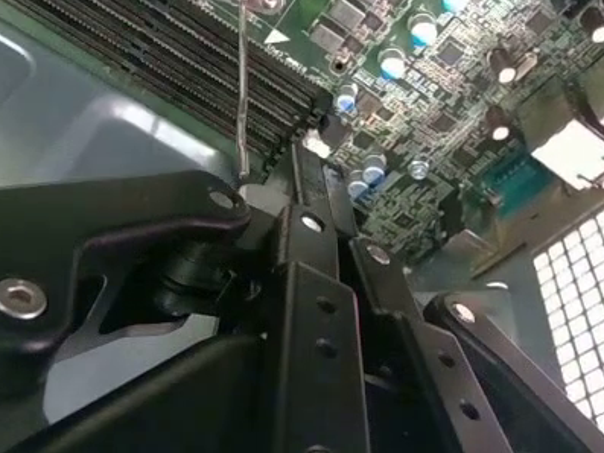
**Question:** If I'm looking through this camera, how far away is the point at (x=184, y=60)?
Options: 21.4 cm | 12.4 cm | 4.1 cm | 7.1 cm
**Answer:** 21.4 cm

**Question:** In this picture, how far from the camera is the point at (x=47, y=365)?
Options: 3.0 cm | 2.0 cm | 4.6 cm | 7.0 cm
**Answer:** 7.0 cm

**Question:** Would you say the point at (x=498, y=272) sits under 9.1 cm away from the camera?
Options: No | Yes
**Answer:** No

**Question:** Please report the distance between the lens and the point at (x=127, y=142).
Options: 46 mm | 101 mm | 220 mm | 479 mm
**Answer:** 220 mm

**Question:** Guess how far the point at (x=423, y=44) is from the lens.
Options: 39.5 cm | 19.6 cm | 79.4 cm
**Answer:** 19.6 cm

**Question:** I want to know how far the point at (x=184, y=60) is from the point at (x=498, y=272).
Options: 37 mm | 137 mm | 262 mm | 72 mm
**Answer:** 137 mm

